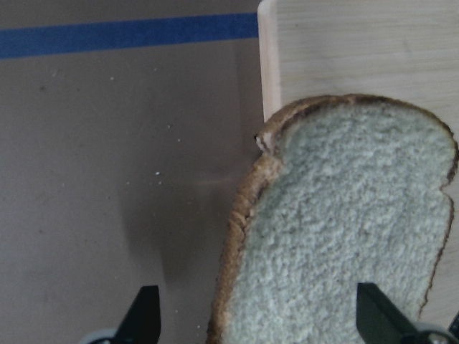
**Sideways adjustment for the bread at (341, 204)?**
1.4 in right

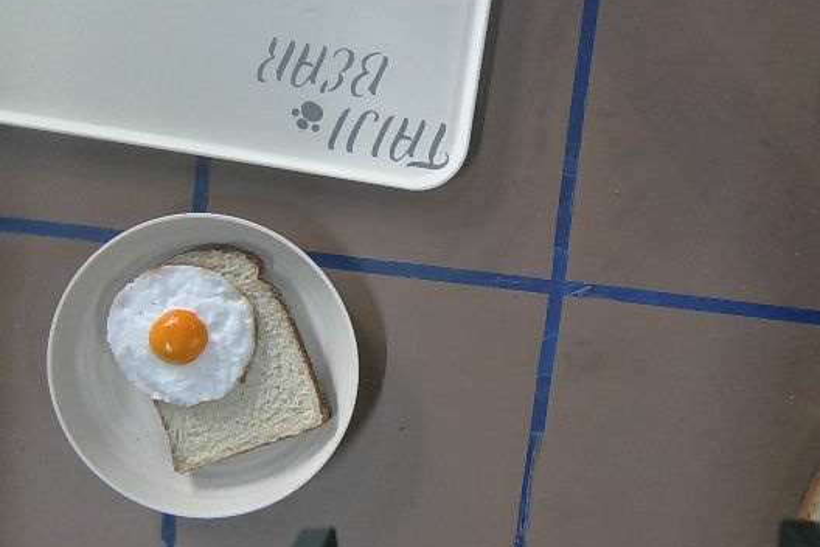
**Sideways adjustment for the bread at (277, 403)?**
6.3 in left

